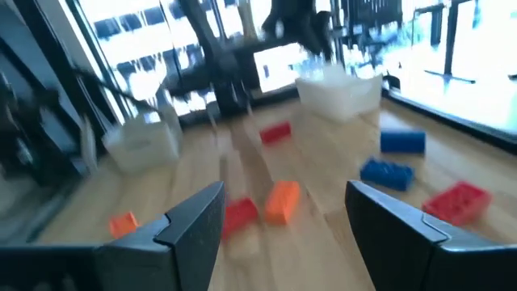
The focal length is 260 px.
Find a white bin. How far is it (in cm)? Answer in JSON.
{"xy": [338, 95], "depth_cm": 53.2}
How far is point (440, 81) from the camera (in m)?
2.895
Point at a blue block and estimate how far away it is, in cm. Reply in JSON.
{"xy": [388, 174], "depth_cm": 34.7}
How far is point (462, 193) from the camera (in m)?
0.286
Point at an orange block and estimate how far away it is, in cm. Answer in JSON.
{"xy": [284, 195], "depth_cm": 35.9}
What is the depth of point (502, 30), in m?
2.724
